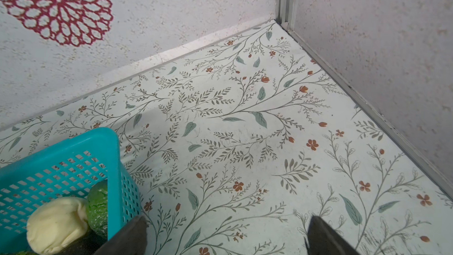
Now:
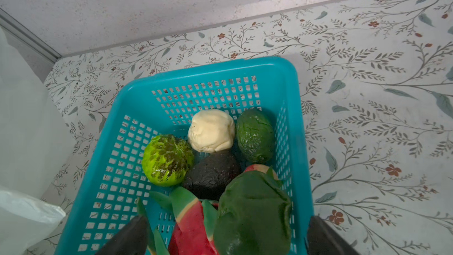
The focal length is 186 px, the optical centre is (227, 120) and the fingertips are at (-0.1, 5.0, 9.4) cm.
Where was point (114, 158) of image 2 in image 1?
out of view
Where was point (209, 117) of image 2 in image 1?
[44, 213]
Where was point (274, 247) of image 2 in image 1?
out of view
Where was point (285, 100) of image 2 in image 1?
[121, 164]
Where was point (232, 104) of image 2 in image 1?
[82, 183]
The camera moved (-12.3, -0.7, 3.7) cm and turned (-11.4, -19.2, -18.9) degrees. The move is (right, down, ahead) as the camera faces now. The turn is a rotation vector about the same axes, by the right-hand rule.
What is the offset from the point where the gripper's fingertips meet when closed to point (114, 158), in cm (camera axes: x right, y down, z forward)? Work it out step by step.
Match in image 1: out of view, so can't triangulate
Depth by eye ~ 25.8 cm
Right of the camera ~ -15.8 cm
Down from the camera ~ 4.9 cm
From the fingertips = (right, down, depth) - fingertips = (-15.8, 4.9, 25.8) - (-0.1, 5.0, 9.4) = (-15.7, -0.1, 16.4) cm
Between the fingers? no
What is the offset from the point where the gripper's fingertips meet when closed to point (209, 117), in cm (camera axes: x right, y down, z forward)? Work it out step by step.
Match in image 1: (44, 213)
Lens distortion: small
Without the rotation = (44, 213) rotated by (11.4, 19.2, 18.9) degrees = (134, 118)
Parallax in x = 134 - 209 = -75 px
Pixels from centre = 134 - 227 = -93 px
Depth = (focal length * move right - pixels from centre * move ahead) / parallax = (186 * (-12.3) - (-93) * 3.7) / (-75) = (-2287.8 - (-344.1)) / (-75) = -1943.7 / (-75) = 25.9 cm
Right of the camera = (x - centre x) * depth / focal length = (209 - 227) * 25.9 / 186 = -2.5 cm
Down from the camera = (y - centre y) * depth / focal length = (117 - 120) * 25.9 / 186 = -0.4 cm
From the fingertips = (right, down, depth) - fingertips = (-2.5, -0.4, 25.9) - (-0.1, 5.0, 9.4) = (-2.4, -5.4, 16.5) cm
Between the fingers? no
